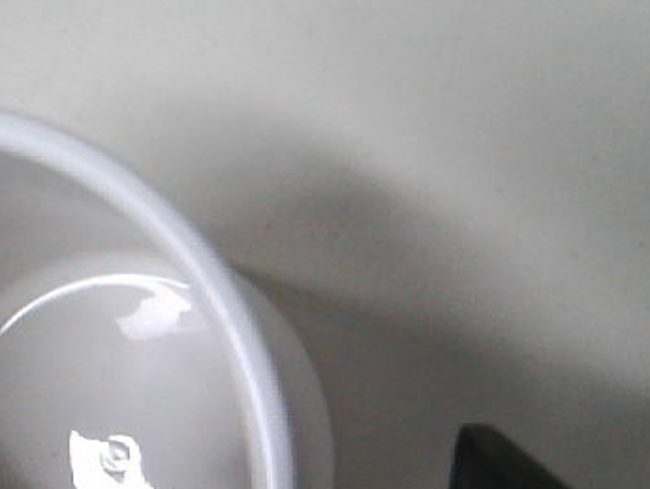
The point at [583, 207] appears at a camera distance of 0.176 metres.
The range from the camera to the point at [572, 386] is 0.171 metres.
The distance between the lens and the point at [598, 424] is 0.170 metres.
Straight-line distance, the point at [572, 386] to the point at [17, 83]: 0.128 metres.
